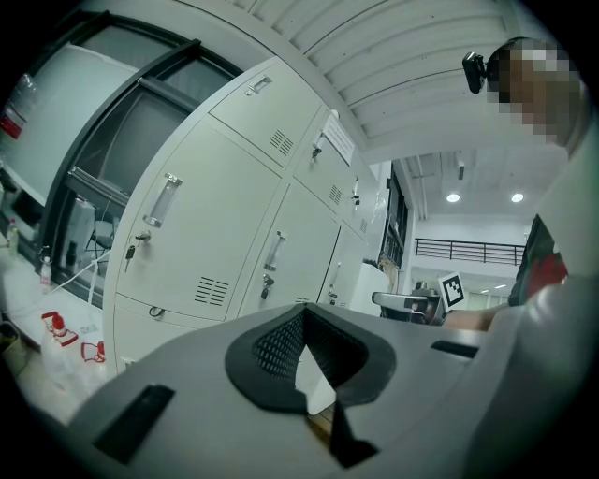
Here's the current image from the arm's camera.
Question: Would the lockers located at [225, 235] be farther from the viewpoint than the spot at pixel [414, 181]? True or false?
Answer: false

